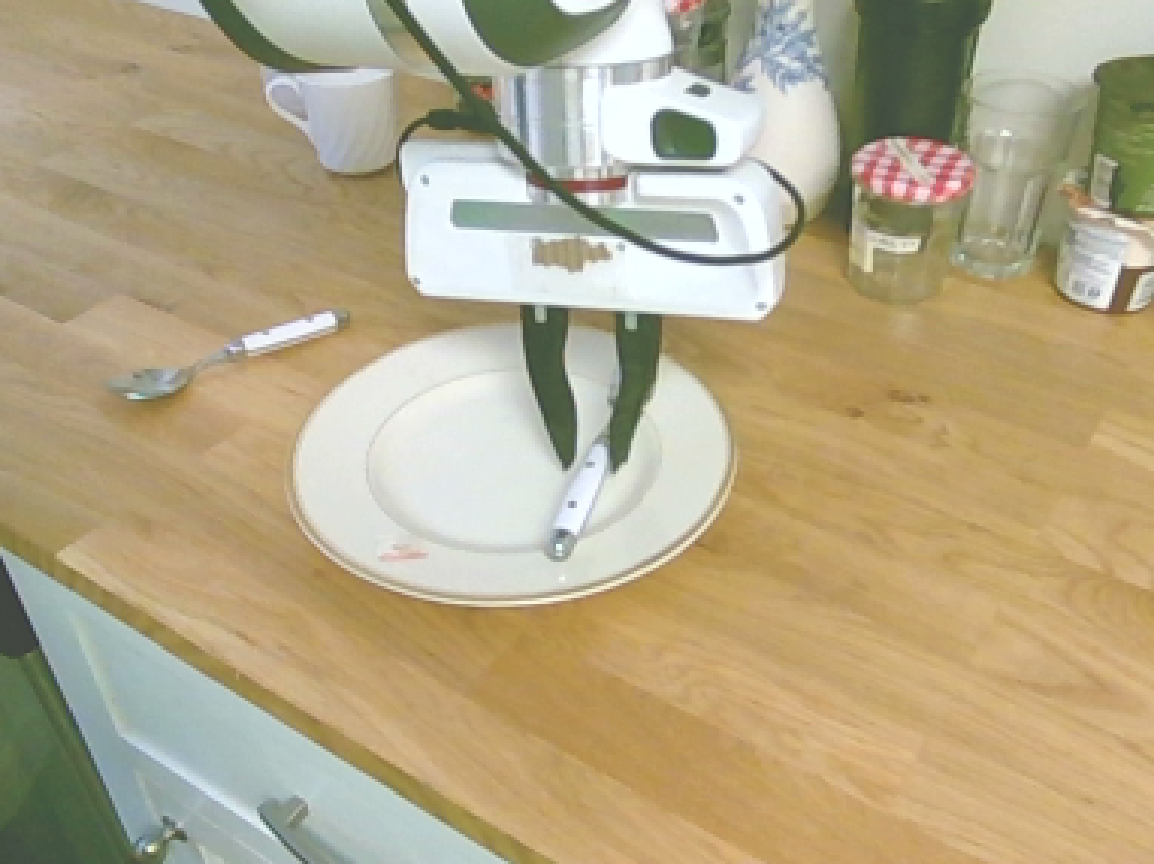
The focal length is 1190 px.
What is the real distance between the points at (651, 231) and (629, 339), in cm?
6.1
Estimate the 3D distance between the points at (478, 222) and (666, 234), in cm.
9.9
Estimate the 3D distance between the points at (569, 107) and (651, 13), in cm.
5.6
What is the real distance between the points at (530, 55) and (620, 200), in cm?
12.5
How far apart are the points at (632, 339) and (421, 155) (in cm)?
14.5
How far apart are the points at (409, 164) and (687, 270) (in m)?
0.16
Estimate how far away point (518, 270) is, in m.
0.61
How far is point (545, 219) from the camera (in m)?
0.60
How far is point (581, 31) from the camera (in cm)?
46.9
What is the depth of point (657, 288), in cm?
59.3
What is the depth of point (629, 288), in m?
0.60
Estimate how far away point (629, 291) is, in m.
0.60
